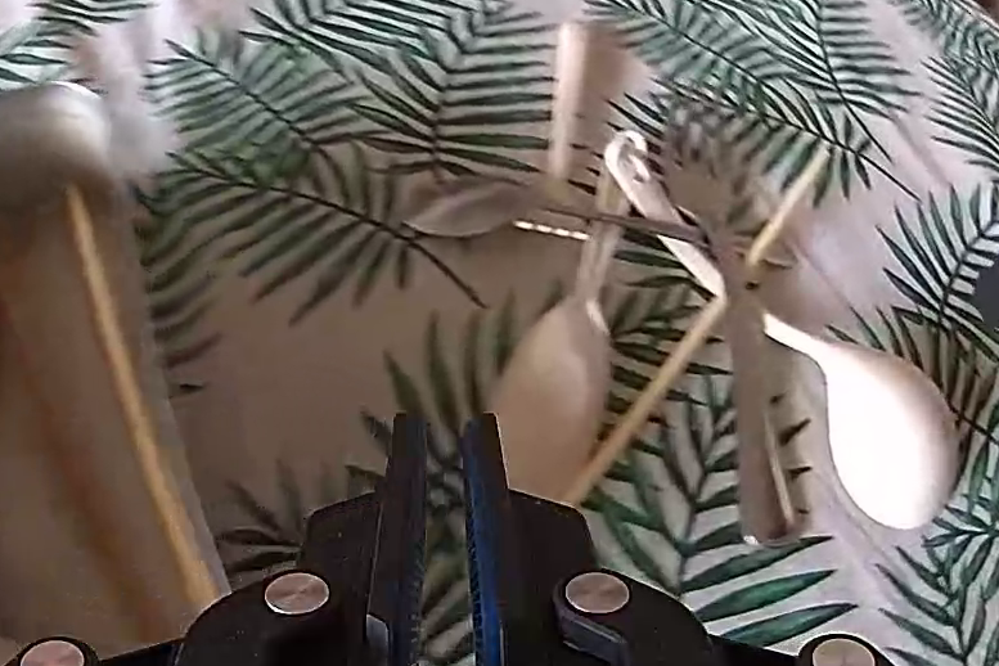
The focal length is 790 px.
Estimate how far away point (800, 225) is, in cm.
28.8
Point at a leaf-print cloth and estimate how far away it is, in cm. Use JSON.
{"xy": [307, 3], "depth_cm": 35.6}
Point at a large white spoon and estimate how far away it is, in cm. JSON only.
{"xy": [886, 414], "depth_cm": 21.1}
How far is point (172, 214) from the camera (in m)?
0.268
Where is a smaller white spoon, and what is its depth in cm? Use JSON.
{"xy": [550, 391], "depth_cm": 22.2}
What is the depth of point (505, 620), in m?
0.079
